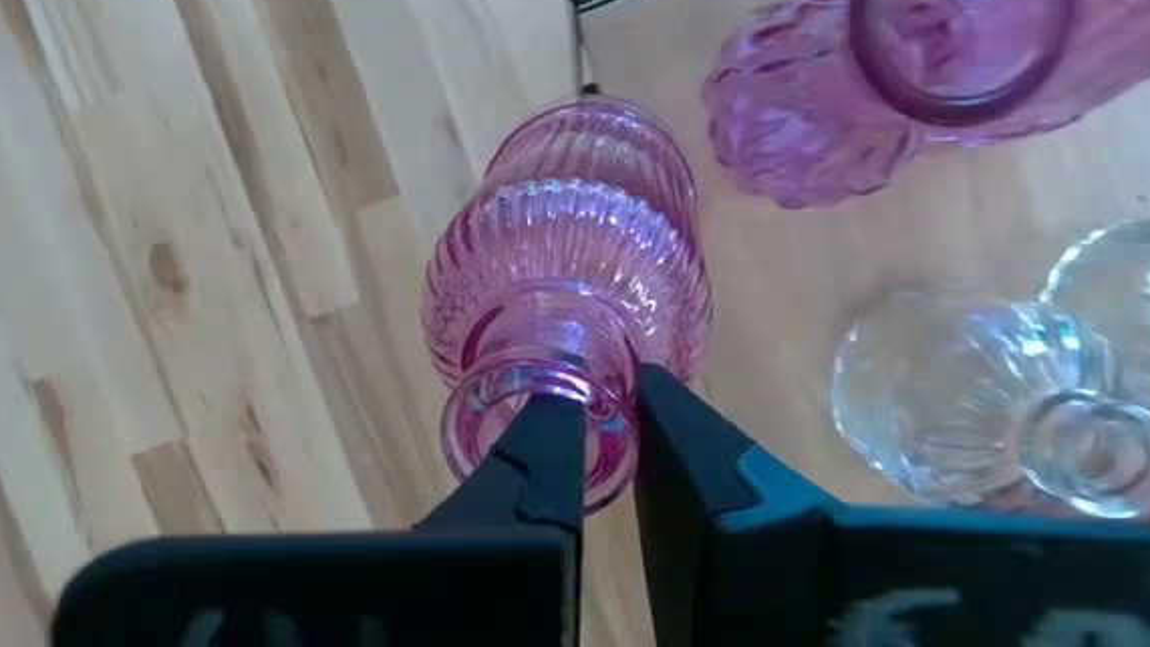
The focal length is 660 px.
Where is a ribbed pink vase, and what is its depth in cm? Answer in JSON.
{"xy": [564, 285], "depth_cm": 11.6}
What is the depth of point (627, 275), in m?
0.120
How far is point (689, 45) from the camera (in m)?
0.218
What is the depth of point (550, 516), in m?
0.061
